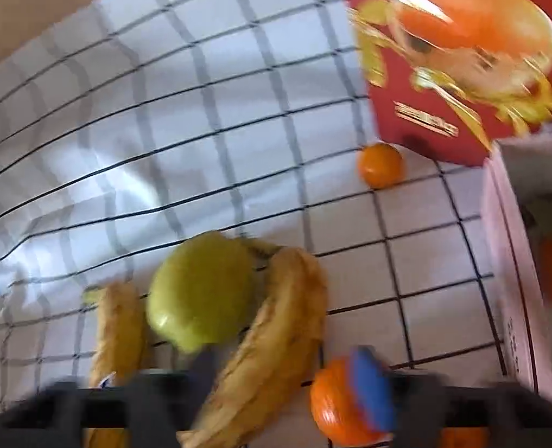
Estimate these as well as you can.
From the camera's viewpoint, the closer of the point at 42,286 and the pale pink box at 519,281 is the pale pink box at 519,281.
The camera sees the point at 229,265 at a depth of 0.210 metres.
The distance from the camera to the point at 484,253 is 0.206 metres.
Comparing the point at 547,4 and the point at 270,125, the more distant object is the point at 270,125.
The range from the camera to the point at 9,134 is 0.294 metres.
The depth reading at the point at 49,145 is 0.266 metres.
